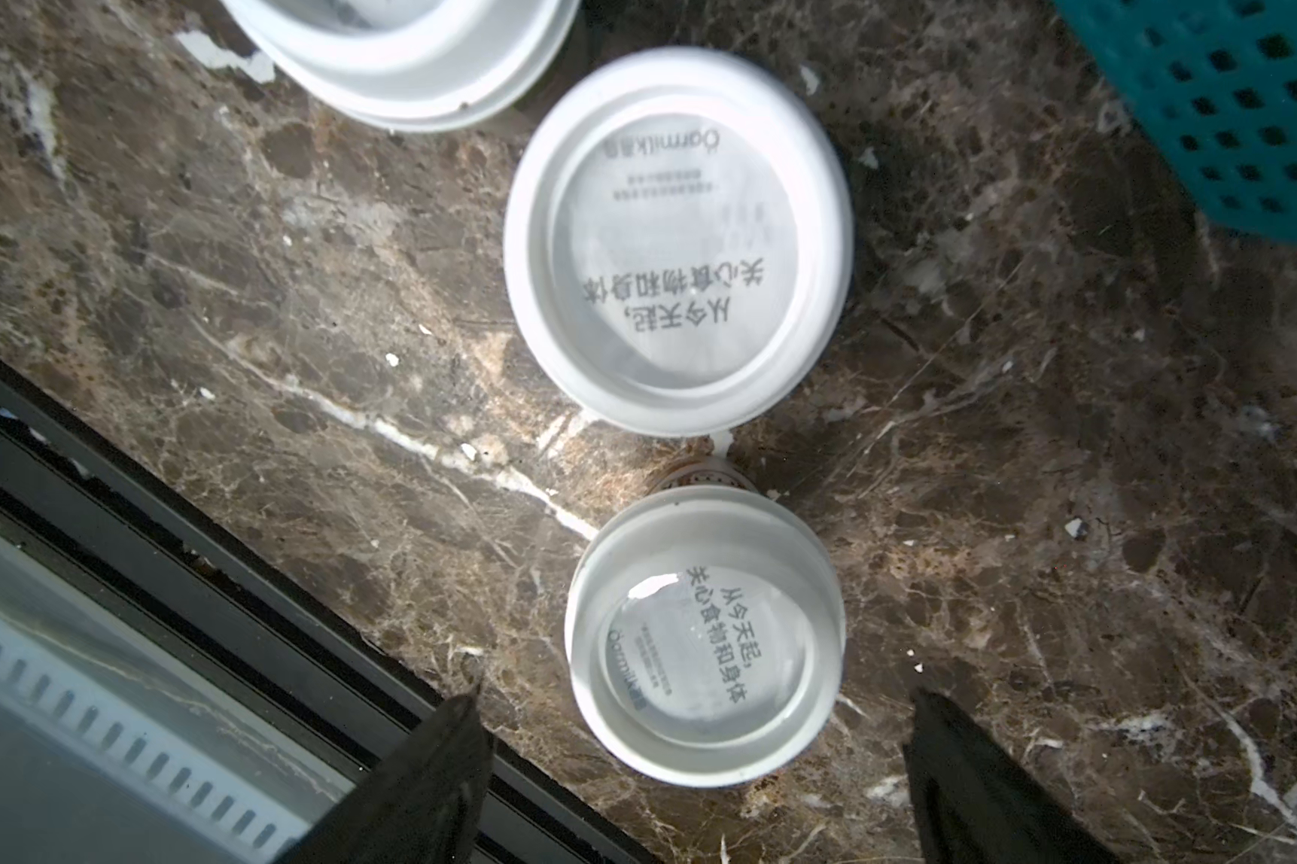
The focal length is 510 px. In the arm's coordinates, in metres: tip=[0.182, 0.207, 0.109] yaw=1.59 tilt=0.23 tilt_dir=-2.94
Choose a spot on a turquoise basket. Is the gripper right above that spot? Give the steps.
Turquoise basket: at (1262, 59)
Spot straight below the gripper: (697, 630)
Offset right in the image ≈ 0.116 m
Offset up in the image ≈ 0.117 m
Image right, in the arm's axes = (cos(yaw), sin(yaw)) = (cos(1.59), sin(1.59)) = (-0.019, 1.000)
Image up, in the arm's axes = (-sin(yaw), cos(yaw)) = (-1.000, -0.019)
Move = offset right · image right + offset up · image up = 0.116 · (-0.019, 1.000) + 0.117 · (-1.000, -0.019) = (-0.119, 0.114) m
Goal = tip + move = (0.182, 0.207) + (-0.119, 0.114) = (0.063, 0.321) m
Length of the move = √((-0.119)² + 0.114²) = 0.165 m
Lined up (within 0.02 m)? 0.165 ≥ 0.02, so no
